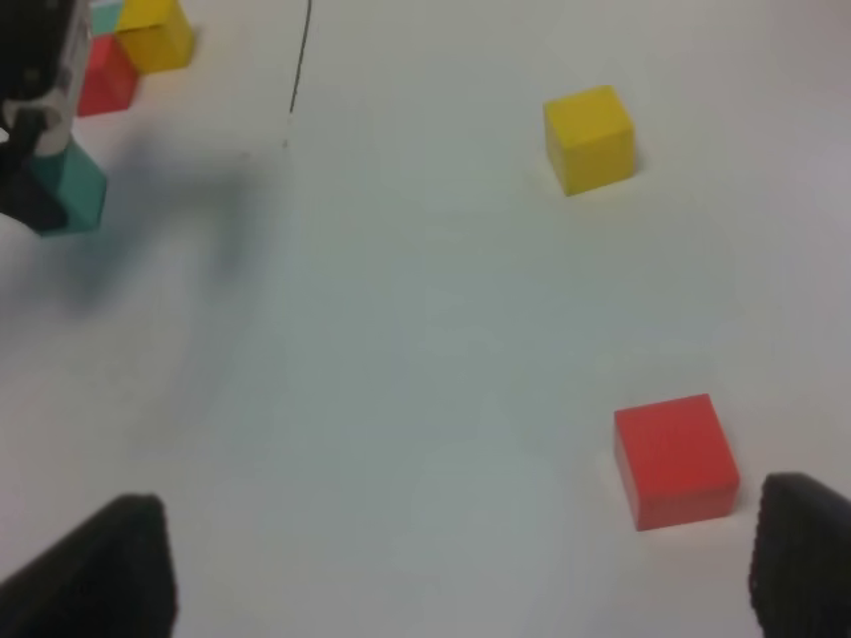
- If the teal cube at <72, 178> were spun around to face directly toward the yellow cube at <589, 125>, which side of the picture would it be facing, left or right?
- right
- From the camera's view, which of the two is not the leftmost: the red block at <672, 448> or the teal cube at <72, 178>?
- the red block
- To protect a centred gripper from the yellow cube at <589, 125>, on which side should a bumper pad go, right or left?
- right
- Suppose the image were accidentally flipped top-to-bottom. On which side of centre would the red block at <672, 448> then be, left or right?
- right
